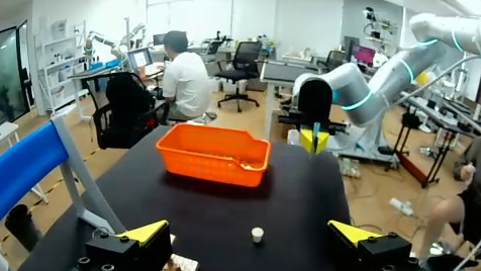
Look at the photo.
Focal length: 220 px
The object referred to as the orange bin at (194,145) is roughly 32.2 cm long.
